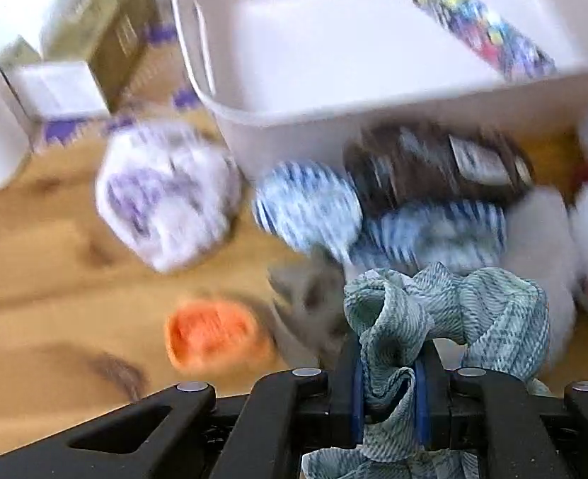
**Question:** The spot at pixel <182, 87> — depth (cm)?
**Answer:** Estimated at 42.2 centimeters.

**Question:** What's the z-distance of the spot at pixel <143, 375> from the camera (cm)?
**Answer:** Roughly 29.8 centimeters.

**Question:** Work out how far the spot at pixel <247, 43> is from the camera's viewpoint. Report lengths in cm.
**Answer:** 39.4 centimeters.

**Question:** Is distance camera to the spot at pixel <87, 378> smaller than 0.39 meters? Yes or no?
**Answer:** yes

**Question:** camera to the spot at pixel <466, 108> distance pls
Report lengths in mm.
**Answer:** Approximately 257 millimeters.

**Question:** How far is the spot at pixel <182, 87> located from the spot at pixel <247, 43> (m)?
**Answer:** They're about 0.068 meters apart.

